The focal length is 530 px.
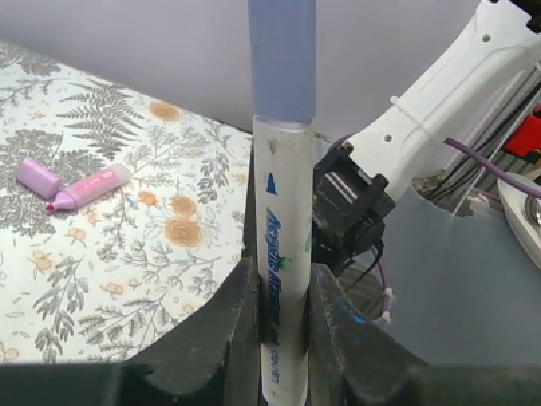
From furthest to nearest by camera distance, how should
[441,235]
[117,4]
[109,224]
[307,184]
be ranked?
[441,235]
[117,4]
[109,224]
[307,184]

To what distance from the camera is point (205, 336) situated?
0.09 meters

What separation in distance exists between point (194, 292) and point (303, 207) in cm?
39.9

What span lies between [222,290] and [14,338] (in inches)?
13.47

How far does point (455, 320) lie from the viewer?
621 mm

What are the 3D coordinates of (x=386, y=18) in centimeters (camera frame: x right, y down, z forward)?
(15.4, -24.4, 69.0)

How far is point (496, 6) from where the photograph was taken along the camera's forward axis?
0.44 m

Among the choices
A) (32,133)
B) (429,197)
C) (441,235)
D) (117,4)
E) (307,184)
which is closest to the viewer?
(307,184)

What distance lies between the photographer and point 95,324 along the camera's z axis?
1.412 ft

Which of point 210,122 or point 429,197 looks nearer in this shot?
point 210,122

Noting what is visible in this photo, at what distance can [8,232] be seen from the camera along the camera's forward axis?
1.515 feet

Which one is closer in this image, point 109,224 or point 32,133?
point 109,224

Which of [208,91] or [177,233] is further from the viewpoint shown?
[208,91]

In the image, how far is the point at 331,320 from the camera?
0.317ft

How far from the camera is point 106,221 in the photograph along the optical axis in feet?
1.69

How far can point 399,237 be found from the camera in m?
0.70

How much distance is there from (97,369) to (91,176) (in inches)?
20.80

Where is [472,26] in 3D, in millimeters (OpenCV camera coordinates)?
(178, -155, 455)

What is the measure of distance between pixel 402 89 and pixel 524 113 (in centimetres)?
17.4

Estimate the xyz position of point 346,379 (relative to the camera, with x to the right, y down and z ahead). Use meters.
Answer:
(0.010, 0.023, 0.066)

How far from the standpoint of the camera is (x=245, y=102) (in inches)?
29.95

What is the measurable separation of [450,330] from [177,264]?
32.6 centimetres

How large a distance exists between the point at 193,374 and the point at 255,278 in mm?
55
